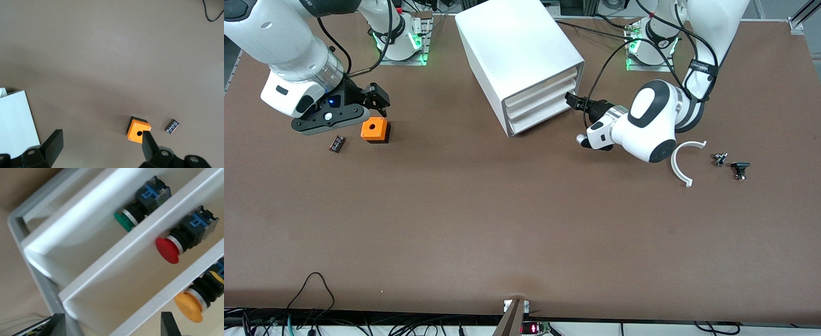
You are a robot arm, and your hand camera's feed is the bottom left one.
L/R of the button at (191,306) w.r.t. gripper ... right
fingertips to the button at (191,306) along approach axis ... 5.5 centimetres
